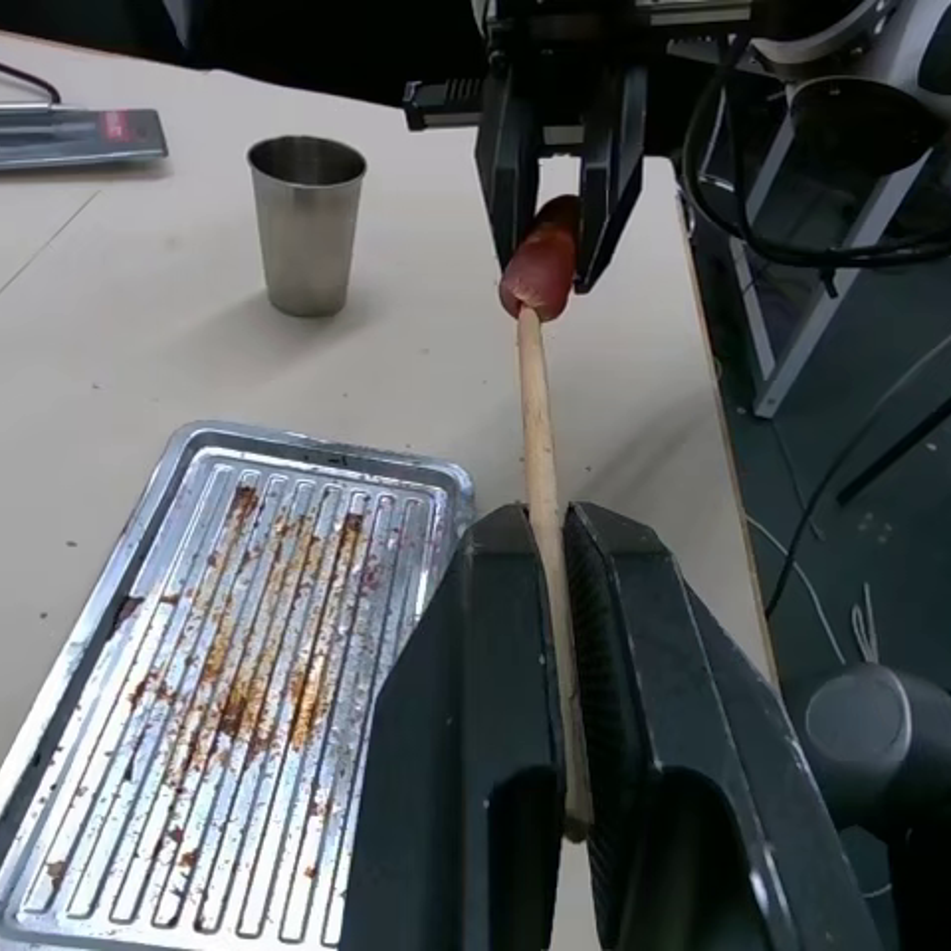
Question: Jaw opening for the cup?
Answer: Roughly 52 millimetres

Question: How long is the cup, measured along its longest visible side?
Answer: Roughly 97 millimetres

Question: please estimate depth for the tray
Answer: Roughly 247 millimetres

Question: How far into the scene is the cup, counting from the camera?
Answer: Roughly 409 millimetres

